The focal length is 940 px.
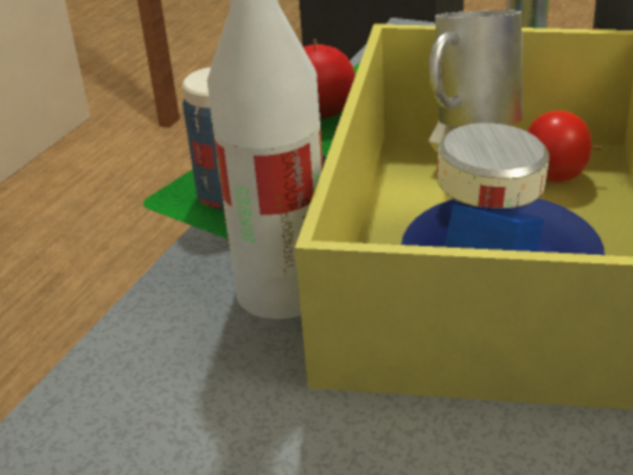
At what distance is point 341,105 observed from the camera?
0.975 m

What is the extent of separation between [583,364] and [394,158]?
14.39 inches

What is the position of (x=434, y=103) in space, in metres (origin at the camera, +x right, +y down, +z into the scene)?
(0.118, -0.134, 0.929)

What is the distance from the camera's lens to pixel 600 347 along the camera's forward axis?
23.49 inches

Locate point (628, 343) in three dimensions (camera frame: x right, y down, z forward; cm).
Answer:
(20.1, 6.8, 59.1)

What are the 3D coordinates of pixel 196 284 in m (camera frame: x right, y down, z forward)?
(-0.097, 0.038, 0.773)

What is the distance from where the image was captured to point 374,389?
0.652 meters

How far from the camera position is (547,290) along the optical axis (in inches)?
22.79

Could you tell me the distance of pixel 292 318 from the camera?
72.9cm

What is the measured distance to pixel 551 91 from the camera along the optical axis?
0.897 meters

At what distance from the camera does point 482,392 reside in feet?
2.088

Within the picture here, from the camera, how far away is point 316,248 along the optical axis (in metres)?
0.594

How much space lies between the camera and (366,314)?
61.6 centimetres
